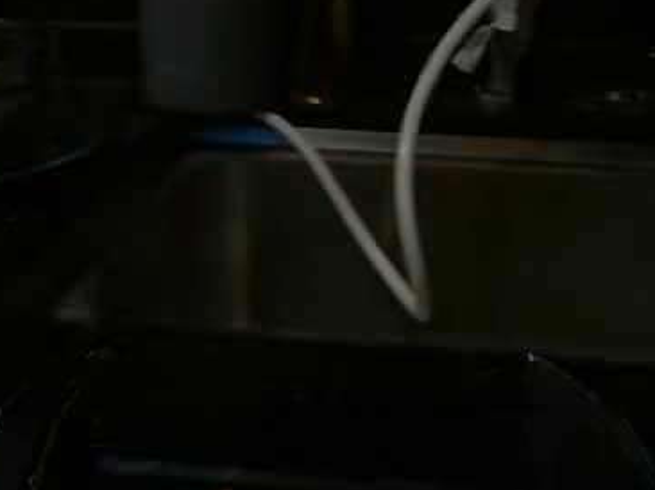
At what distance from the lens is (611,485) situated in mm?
86

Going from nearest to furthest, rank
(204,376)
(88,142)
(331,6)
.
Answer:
(204,376) → (88,142) → (331,6)

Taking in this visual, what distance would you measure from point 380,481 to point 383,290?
0.462 meters

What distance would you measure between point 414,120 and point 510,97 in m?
0.219

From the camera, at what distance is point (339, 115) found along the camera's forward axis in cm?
62.8

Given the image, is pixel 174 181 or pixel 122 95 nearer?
pixel 174 181

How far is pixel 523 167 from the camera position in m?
0.611

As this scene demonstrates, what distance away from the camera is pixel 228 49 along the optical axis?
55.3cm

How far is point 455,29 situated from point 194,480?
0.394 metres

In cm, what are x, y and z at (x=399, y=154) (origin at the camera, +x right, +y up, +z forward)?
(4.4, 5.7, 45.7)

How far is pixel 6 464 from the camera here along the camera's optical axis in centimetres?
7.5

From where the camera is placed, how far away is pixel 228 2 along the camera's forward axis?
1.768 ft

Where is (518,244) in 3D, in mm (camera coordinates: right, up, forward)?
(159, 1, 627)

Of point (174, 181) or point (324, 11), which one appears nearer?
point (174, 181)

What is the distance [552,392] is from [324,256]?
1.697 ft

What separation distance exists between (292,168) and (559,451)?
509mm

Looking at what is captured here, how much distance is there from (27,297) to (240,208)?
1.058 feet

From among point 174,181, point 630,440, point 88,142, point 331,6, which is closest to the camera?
point 630,440

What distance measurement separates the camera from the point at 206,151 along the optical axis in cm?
58.6

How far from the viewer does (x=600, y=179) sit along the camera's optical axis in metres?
0.609

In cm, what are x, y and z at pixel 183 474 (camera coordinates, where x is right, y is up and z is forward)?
(-3.4, -5.4, 16.4)

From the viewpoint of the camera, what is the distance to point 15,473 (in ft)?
0.240

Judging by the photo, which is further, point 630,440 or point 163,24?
point 163,24
